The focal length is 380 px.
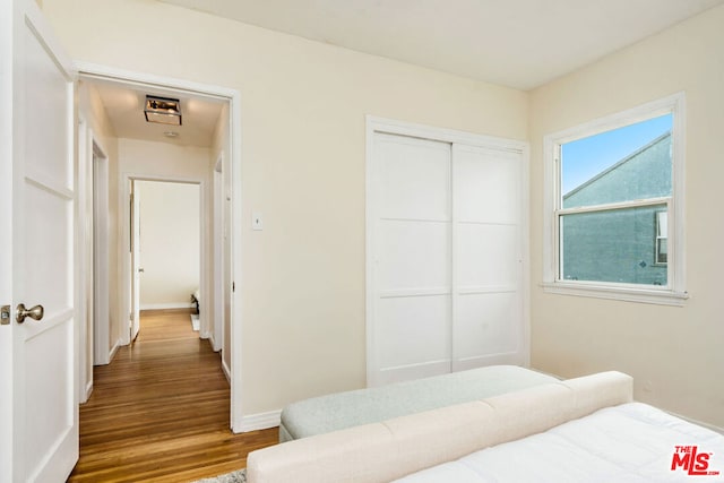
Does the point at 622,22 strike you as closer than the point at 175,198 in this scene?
Yes

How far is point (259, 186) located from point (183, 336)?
139 inches

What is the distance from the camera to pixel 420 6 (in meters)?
2.35

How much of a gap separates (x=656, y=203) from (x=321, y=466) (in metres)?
2.85

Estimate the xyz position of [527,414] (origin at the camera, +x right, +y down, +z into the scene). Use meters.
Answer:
(0.60, 0.62, 1.38)

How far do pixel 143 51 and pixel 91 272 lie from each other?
6.67ft

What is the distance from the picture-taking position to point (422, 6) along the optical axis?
2348mm

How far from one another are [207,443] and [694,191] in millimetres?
3419

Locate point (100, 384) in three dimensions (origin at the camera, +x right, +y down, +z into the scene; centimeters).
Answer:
(-228, 124, 334)

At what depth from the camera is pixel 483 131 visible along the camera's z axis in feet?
11.2

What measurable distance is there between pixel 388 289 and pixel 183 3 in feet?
7.68

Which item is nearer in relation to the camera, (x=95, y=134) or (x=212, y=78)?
(x=212, y=78)

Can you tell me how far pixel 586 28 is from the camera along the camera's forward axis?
102 inches

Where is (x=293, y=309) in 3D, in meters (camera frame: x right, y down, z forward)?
(-0.47, 0.47, 2.65)

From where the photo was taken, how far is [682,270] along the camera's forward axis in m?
2.49

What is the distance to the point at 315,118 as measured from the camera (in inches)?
108

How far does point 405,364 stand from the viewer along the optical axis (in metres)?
3.10

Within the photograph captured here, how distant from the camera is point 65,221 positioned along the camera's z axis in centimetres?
193

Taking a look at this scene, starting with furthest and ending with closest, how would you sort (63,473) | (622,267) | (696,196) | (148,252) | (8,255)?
(148,252) > (622,267) > (696,196) > (63,473) > (8,255)

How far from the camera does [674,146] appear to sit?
2.55 m

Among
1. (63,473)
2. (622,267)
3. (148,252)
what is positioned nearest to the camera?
(63,473)

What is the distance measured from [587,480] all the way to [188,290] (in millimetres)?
7636
